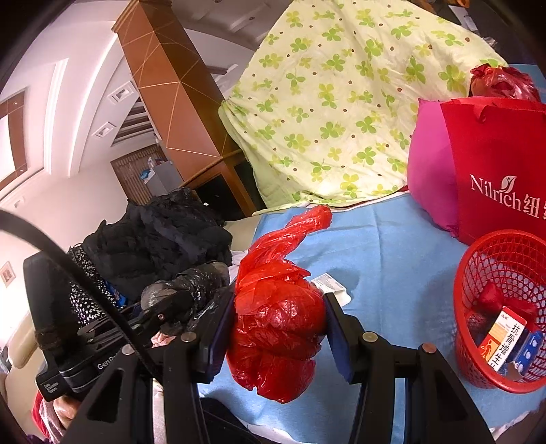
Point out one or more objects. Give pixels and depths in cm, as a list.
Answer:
- red plastic bag [276, 328]: 9.9 cm

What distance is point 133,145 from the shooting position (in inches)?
136.75

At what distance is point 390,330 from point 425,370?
12.76 inches

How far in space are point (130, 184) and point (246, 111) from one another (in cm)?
384.3

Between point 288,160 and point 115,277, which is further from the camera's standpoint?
point 288,160

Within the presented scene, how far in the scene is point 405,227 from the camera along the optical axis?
53.6cm

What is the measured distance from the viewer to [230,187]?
1.18 meters

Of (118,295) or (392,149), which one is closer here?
(118,295)

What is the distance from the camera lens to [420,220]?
0.52 m

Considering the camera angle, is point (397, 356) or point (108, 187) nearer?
point (397, 356)

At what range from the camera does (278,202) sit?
50.45 inches

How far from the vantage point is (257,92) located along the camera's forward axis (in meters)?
0.99

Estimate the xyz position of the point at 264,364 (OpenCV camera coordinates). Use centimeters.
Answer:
(-0.6, 6.4, 9.4)

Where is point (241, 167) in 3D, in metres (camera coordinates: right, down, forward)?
(-0.215, -0.442, 1.209)

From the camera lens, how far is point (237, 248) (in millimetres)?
990

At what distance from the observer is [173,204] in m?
1.11

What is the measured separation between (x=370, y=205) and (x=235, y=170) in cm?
77.8
